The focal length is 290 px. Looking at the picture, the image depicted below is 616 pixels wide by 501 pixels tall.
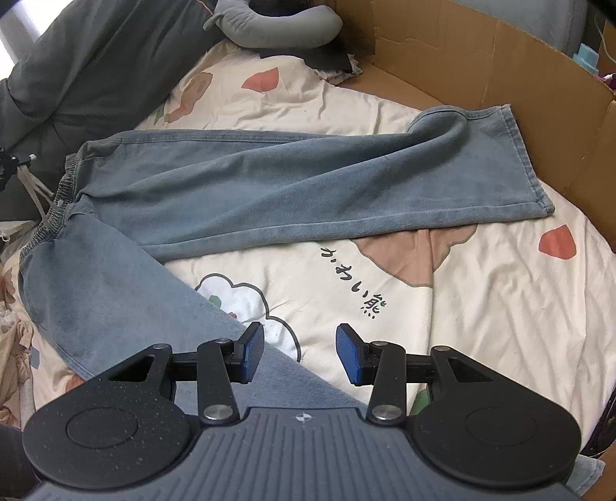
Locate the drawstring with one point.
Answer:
(32, 189)

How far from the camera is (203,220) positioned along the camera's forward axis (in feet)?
1.22

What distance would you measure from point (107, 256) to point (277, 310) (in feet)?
0.94

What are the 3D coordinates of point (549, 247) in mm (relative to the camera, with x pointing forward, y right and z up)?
(276, 324, 22)

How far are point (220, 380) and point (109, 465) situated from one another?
4.0cm

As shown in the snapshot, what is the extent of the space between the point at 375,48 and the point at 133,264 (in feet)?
2.15

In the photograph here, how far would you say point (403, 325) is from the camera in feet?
0.91

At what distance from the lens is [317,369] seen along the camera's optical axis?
274mm

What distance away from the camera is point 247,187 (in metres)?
0.39

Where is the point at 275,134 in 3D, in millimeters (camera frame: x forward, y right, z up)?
(412, -48, 202)

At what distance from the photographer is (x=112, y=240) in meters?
0.37

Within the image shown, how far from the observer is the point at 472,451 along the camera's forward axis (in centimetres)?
4.1

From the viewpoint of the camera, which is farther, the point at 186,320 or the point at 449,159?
the point at 449,159

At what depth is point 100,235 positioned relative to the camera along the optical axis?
38.0 cm

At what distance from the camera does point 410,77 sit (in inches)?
19.06

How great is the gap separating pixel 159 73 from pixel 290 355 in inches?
25.22

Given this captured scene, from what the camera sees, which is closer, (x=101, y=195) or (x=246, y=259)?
(x=246, y=259)

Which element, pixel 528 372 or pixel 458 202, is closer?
pixel 528 372

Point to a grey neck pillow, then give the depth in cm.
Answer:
(277,27), 42.8 cm

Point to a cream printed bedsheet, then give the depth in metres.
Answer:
(481,301), 0.271 metres
